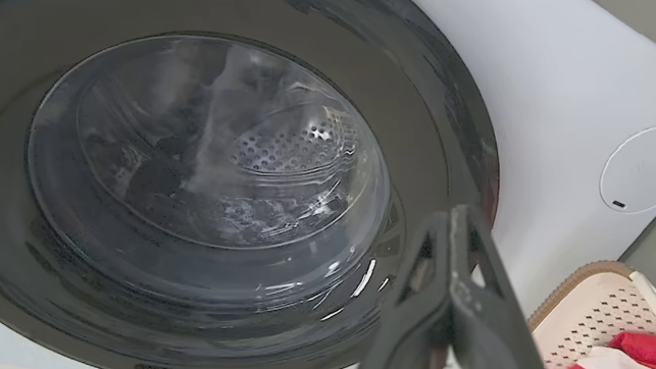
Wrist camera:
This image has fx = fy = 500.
Operator: Tell me the distance between the camera and point (581, 277). Measure in millimeters. Roughly is fine.
Robot: 449mm
Operator: Depth of point (611, 112) from the viewer in millimeters? Roughly is fine.
Robot: 418mm
Operator: Farther one, point (581, 192) or point (103, 12)?
Robot: Point (581, 192)
Operator: How far are point (606, 253) and point (581, 192) from each other in millimeters? Roughly is fine.
Robot: 105mm
Operator: Estimate the distance from the camera to point (606, 253). Measure in millimeters. Roughly is fine.
Robot: 524mm
Operator: Depth to point (283, 41), please. Measure in millimeters. Roughly is fine.
Robot: 361mm
